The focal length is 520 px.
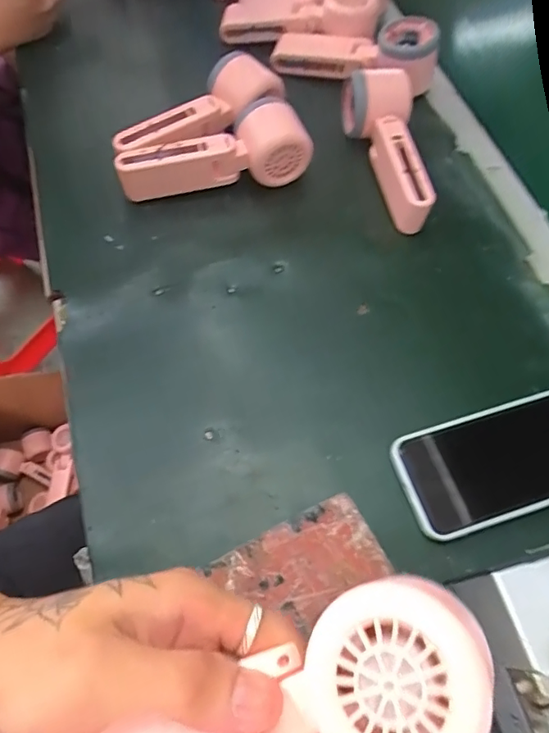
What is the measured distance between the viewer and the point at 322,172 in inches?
19.76

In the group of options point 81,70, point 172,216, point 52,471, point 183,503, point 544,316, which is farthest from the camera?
point 52,471

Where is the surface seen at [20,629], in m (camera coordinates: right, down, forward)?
(-0.098, 0.101, 0.200)

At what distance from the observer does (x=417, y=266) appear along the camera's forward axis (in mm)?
456

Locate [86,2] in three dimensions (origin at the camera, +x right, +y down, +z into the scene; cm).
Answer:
(-20.8, -40.1, 57.3)

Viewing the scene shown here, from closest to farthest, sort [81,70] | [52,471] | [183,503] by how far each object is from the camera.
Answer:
[183,503]
[81,70]
[52,471]

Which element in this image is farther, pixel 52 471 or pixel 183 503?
pixel 52 471

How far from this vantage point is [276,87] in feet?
1.590

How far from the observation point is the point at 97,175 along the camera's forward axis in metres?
0.622

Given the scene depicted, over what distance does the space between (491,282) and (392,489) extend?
203mm

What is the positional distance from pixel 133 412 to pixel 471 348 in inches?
10.53

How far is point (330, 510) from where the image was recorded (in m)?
0.317

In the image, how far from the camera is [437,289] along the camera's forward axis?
0.444m

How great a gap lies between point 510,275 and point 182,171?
0.298 metres

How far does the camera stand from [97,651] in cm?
18.4

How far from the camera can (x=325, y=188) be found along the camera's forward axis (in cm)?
49.2

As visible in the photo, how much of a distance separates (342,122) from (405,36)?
0.105 m

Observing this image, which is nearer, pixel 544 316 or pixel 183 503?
pixel 183 503

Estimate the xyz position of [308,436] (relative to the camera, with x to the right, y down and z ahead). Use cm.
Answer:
(2.5, 5.2, 38.3)

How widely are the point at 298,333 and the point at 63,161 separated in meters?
0.371

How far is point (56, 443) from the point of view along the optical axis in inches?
40.28

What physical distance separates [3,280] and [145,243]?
1.036m
